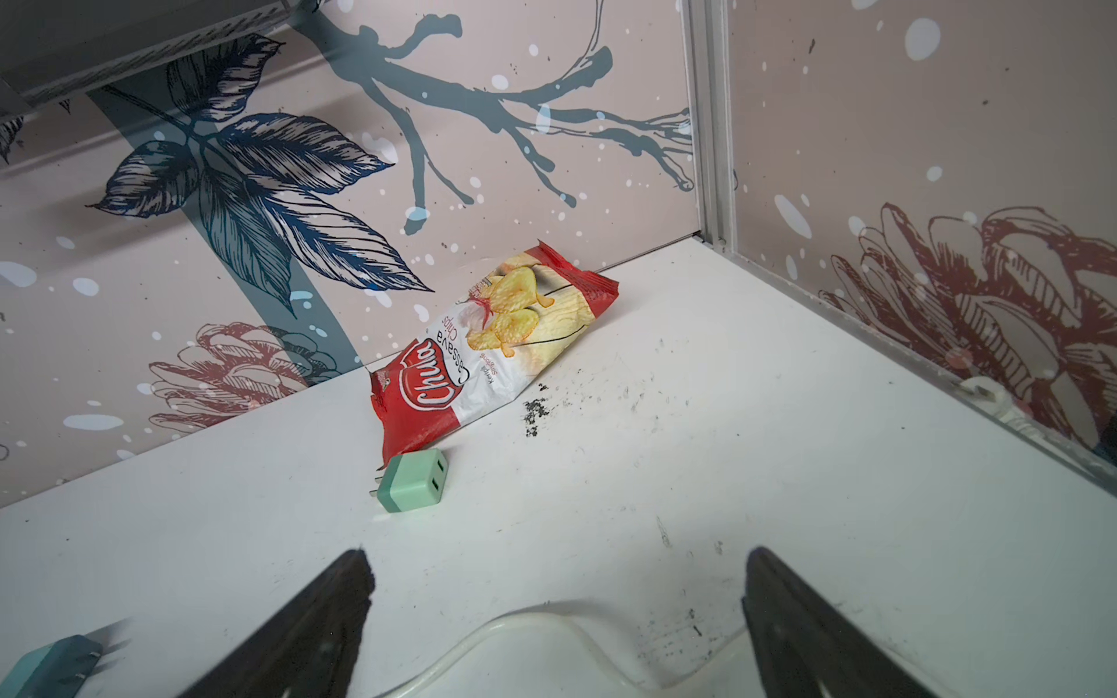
(1) If the arm's fingers were set just wide enough for the chips bag at <486, 347>, would they be too narrow for the green plug?
Solution: No
(2) If told to leave out the wider object, which of the chips bag at <486, 347> or the green plug would you keep?
Solution: The green plug
